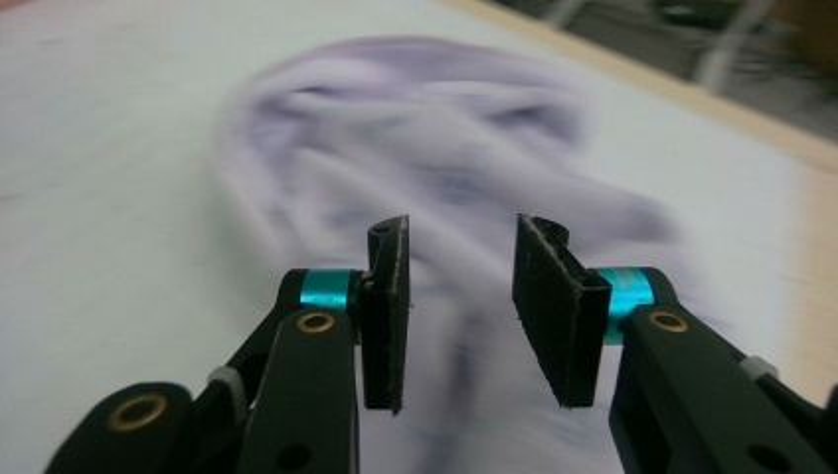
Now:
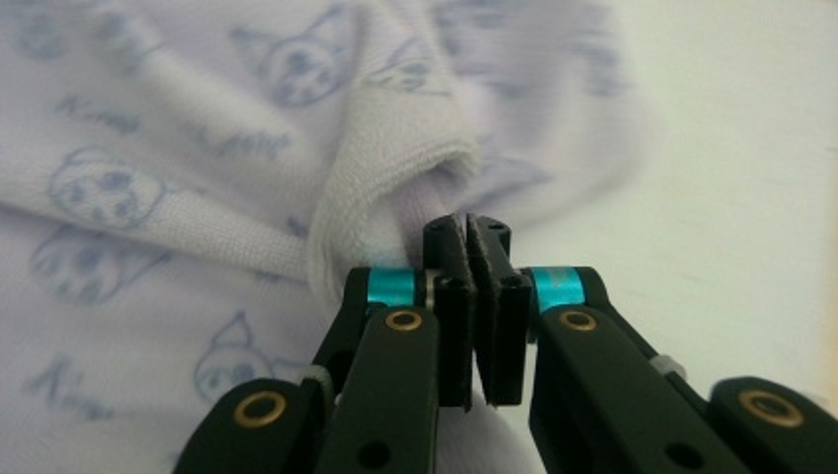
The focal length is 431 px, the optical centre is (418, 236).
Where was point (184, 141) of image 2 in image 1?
hidden
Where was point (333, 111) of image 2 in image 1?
[423, 269]
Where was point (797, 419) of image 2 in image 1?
on the gripper
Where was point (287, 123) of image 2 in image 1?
hidden
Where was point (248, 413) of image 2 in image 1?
on the gripper
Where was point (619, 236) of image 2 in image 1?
hidden
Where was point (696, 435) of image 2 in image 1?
on the gripper
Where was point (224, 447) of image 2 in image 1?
on the gripper
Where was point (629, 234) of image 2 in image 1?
hidden
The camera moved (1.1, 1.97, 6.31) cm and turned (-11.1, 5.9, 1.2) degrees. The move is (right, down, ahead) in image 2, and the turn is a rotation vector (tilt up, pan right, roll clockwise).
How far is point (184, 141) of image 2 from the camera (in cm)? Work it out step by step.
Match in image 1: hidden, so can't triangulate
Estimated depth ≈ 14.4 cm
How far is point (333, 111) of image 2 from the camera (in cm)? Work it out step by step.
Match in image 1: (423, 269)
Lens distortion: small
Corrected for the turn = (423, 269) rotated by (11.1, -5.9, -1.2) degrees = (378, 185)
Disparity in y = 185 - 111 = 74 px
Pixels from centre = 185 - 236 = -51 px
Depth = (focal length * move down - pixels from centre * move ahead) / disparity = (431 * 1.97 - (-51) * 6.31) / 74 = (849.07 - (-321.81)) / 74 = 1170.88 / 74 = 15.8 cm
